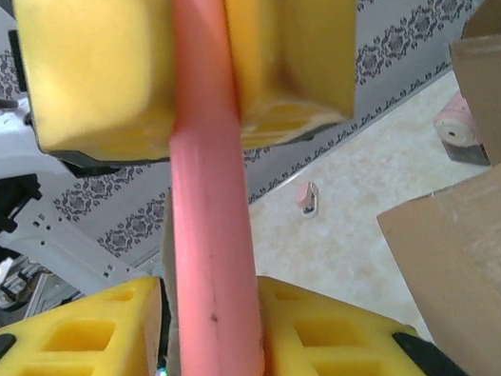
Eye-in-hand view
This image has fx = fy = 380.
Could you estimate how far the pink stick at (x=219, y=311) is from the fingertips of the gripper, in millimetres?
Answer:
33 millimetres
